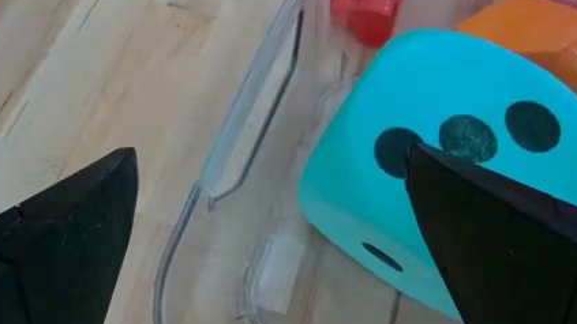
What forward distance along the gripper's axis separates the fingertips from the teal die at (453,93)?
=> Roughly 4.3 cm ahead of the tips.
Calculate the tool-frame translation, excluding approach, that aligns the gripper with the teal die at (453,93).
=> 6.0 cm right and 0.5 cm up, then it's aligned.
